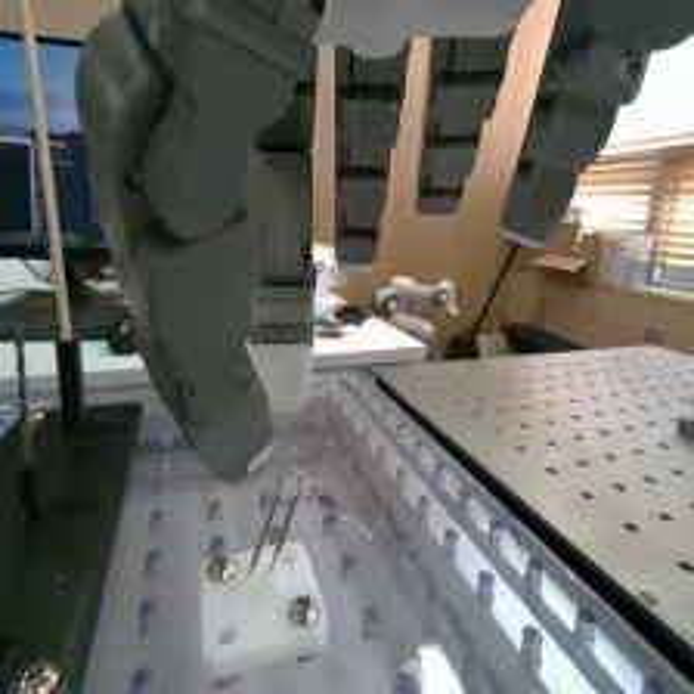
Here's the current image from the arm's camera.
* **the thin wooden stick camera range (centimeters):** 22.7
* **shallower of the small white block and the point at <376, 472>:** small white block
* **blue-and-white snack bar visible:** 0.
